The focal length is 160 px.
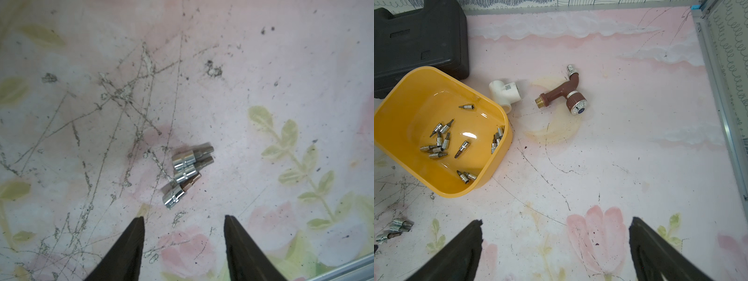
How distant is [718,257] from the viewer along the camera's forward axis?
272 millimetres

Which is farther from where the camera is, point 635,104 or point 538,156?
point 635,104

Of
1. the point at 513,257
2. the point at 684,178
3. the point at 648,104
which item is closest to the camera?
the point at 513,257

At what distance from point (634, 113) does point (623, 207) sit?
0.572ft

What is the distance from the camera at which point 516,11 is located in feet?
1.362

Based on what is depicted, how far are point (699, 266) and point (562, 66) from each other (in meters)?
0.426

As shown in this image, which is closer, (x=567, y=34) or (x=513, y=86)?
(x=513, y=86)

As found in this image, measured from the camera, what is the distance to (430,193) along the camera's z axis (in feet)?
0.984

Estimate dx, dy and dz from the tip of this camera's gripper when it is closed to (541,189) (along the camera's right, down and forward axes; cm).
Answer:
(-3.5, 3.8, 20.4)

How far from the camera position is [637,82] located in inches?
13.82

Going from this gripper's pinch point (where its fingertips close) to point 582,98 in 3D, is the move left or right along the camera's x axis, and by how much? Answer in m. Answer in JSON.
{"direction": "right", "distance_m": 0.043}

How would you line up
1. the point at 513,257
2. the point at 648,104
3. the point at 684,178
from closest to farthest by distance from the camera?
the point at 513,257, the point at 684,178, the point at 648,104

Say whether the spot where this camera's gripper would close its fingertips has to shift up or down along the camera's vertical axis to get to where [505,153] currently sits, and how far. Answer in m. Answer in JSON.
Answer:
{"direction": "up", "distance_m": 0.025}

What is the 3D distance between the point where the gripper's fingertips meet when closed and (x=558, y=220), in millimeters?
209

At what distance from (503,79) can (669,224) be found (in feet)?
1.396

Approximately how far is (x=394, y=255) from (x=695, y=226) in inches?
21.12

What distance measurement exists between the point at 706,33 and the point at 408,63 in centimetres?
69.3

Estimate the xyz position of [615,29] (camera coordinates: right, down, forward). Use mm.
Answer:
(131, -253, 387)

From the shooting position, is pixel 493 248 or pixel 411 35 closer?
pixel 493 248

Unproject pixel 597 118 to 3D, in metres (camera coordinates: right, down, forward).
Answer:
(0.076, -0.042, 0.332)

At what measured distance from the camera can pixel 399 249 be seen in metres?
0.277

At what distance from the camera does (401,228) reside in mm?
278

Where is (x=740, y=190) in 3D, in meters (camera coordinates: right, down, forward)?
(0.319, 0.083, 0.297)

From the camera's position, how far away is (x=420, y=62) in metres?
0.297

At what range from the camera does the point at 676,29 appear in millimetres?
384

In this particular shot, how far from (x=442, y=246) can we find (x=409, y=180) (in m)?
0.141

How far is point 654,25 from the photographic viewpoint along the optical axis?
1.273 feet
